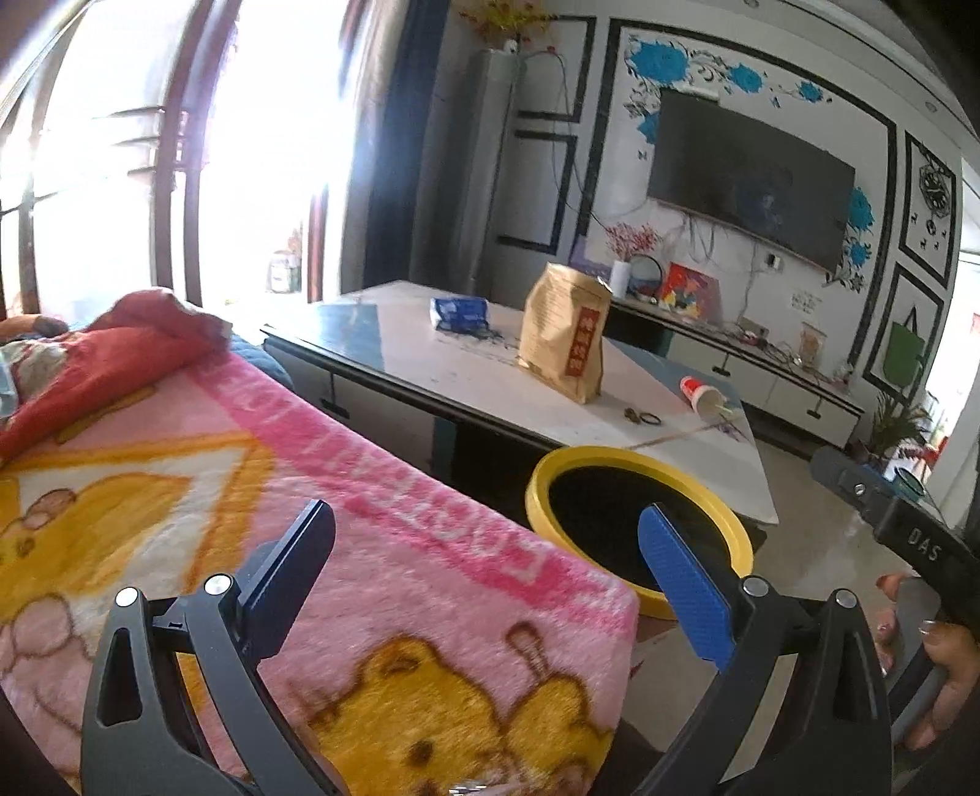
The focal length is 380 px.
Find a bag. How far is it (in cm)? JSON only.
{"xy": [566, 308], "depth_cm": 71.9}
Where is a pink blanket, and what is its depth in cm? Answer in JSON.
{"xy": [447, 651], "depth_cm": 18.0}
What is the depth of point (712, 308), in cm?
188.9
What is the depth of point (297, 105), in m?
1.581
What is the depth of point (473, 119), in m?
1.717
